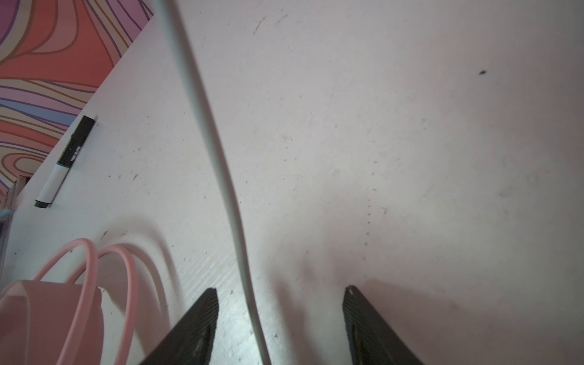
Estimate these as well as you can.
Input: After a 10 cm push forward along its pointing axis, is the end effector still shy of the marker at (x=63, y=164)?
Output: Yes
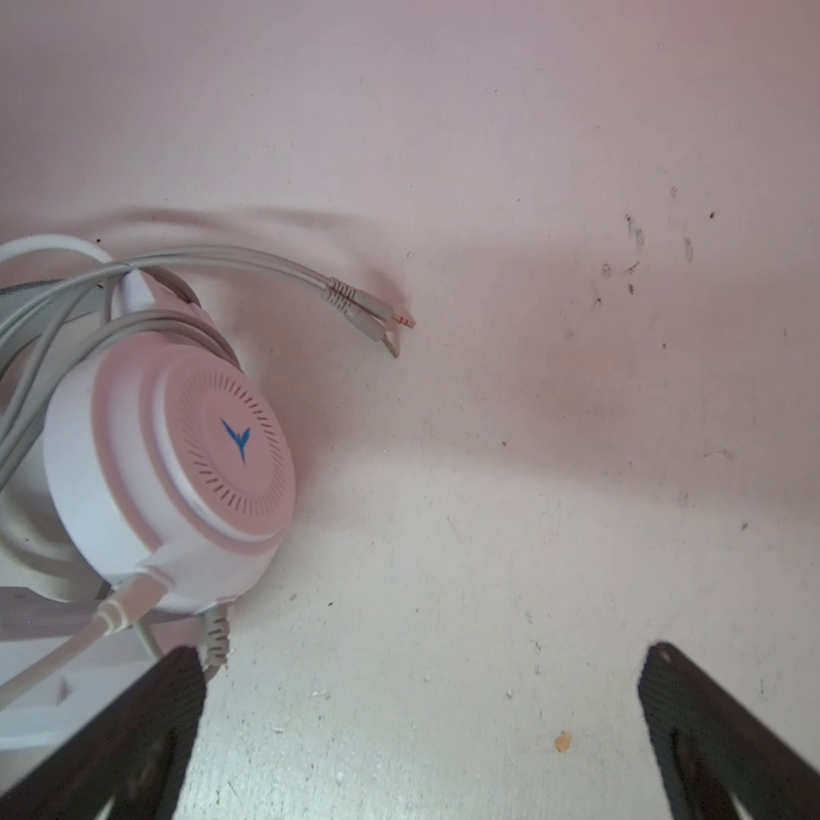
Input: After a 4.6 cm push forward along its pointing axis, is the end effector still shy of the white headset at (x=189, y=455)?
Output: Yes
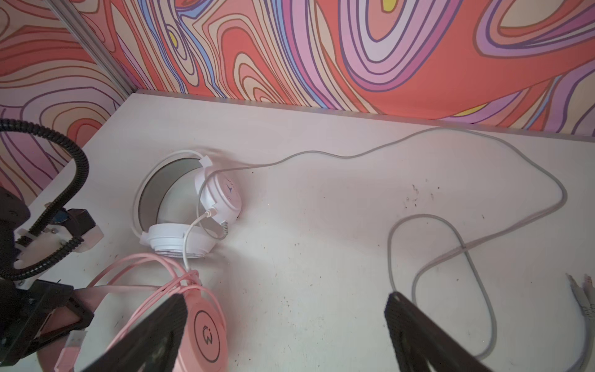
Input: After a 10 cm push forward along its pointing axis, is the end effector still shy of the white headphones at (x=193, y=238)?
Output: Yes
